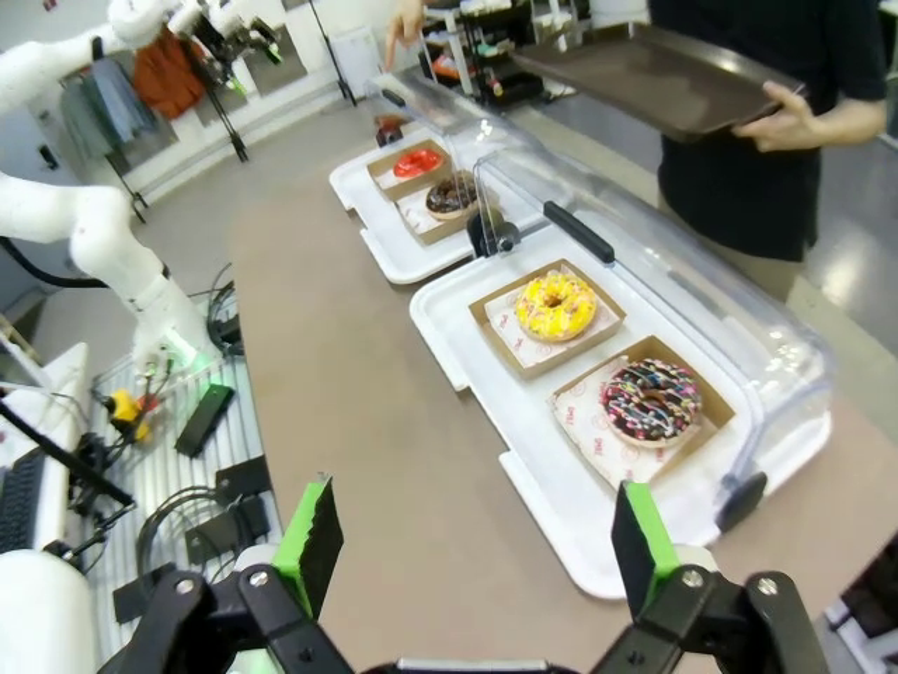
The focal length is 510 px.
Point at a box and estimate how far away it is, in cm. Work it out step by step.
Location: (528, 357)
Edge pixels: (493, 345), (601, 289)
Apparent size = sqrt((601 - 493)^2 + (345 - 289)^2) = 122 px
True size: about 14.4 cm
Depth = focal length * true size / apparent size = 510 * 14.4 / 122 = 60.2 cm
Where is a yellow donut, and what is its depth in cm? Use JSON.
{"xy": [556, 305], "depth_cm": 58.3}
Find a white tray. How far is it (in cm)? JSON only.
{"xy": [568, 499], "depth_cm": 45.2}
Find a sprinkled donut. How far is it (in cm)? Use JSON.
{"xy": [653, 399], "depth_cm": 45.3}
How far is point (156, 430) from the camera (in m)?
0.88
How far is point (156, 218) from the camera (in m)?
3.37
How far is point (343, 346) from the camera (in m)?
0.67
